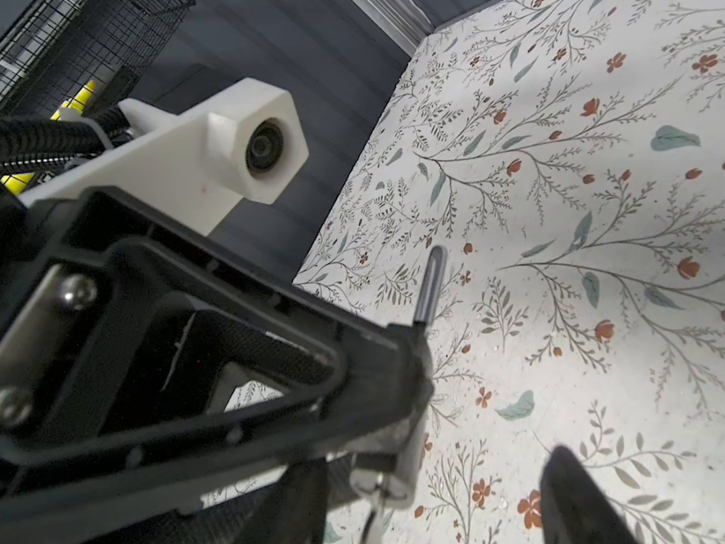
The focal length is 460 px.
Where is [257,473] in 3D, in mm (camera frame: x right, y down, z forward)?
(-18, 33, 92)

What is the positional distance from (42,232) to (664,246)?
260mm

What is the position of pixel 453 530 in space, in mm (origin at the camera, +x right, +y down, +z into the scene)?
(54, 135, 276)

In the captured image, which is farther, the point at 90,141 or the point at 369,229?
the point at 369,229

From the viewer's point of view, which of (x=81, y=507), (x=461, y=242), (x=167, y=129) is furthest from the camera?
(x=461, y=242)

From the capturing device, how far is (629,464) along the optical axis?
0.208 meters

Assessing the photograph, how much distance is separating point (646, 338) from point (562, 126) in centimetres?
18.1

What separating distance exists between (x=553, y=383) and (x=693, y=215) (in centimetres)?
11.6

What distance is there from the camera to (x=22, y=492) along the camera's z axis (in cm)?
8.3

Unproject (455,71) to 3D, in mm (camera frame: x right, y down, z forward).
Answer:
(114, -231, 533)

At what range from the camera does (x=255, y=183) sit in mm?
168

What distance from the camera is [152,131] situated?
0.150m

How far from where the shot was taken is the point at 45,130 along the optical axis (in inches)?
5.92

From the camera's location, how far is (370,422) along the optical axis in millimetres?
90

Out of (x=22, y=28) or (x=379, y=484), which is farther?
(x=22, y=28)

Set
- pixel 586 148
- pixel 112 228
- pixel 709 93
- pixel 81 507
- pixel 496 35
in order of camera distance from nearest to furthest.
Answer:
pixel 81 507, pixel 112 228, pixel 709 93, pixel 586 148, pixel 496 35

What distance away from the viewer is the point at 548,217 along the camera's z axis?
311mm

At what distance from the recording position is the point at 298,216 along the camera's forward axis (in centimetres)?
69.9

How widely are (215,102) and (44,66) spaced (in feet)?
1.652

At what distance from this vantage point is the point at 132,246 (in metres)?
0.104

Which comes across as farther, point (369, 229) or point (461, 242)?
point (369, 229)

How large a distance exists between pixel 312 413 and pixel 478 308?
0.258 m

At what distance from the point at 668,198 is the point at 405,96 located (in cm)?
45.0
